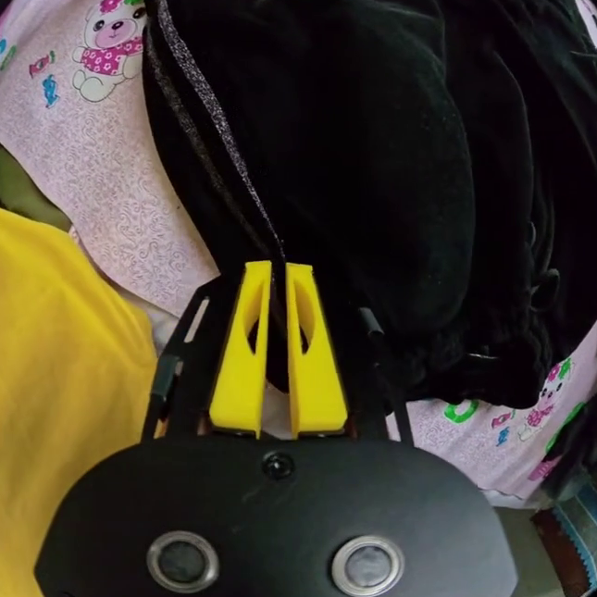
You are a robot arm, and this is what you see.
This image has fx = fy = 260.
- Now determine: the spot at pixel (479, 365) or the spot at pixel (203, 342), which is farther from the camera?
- Looks like the spot at pixel (479, 365).
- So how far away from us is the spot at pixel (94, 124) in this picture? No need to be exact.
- Somewhere near 16 centimetres.
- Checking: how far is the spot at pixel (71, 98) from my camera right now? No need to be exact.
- Maybe 15 centimetres.
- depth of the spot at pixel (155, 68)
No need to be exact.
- The camera is 13 centimetres from the spot at pixel (155, 68).
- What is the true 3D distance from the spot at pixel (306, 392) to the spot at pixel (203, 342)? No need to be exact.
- 4 centimetres
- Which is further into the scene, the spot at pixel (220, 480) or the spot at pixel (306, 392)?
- The spot at pixel (306, 392) is further away.
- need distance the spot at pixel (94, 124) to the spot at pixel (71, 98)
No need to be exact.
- Just about 5 centimetres.
